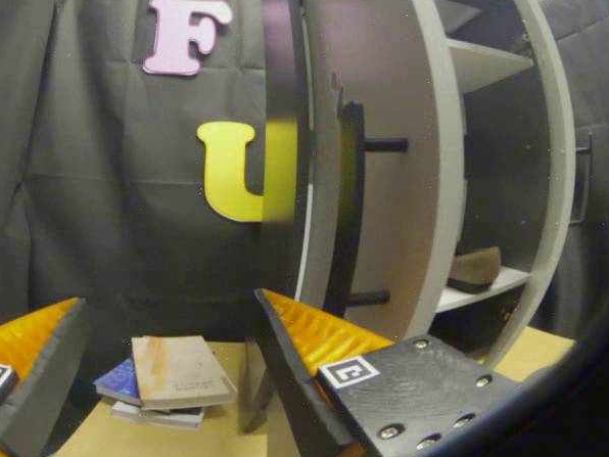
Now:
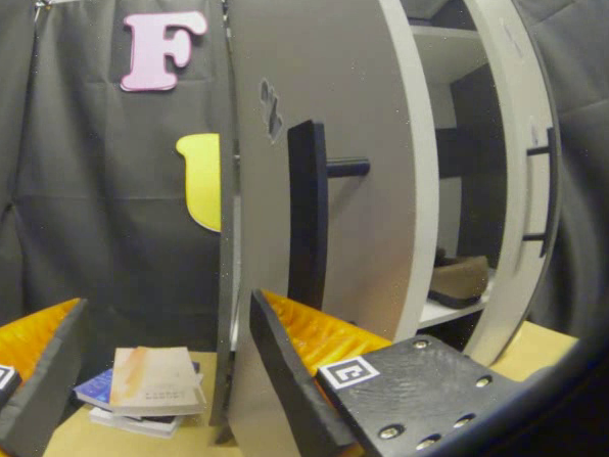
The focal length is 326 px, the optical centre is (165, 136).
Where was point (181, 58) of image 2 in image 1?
[205, 45]
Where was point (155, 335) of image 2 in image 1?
[166, 326]
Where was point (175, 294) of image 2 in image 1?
[186, 281]
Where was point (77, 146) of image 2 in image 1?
[94, 126]
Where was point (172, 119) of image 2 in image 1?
[193, 104]
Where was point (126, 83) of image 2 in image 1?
[148, 65]
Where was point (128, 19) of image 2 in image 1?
[153, 2]
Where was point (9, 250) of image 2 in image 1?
[16, 232]
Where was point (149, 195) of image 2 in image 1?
[167, 180]
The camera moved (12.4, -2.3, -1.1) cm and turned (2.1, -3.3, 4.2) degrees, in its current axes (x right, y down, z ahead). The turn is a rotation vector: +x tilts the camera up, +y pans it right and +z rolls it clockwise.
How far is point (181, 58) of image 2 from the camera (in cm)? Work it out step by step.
Match in image 1: (205, 45)
Lens distortion: too large to triangulate
Depth ≈ 111.0 cm
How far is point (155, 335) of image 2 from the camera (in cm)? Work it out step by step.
Match in image 1: (166, 326)
Lens distortion: too large to triangulate
Depth ≈ 86.7 cm
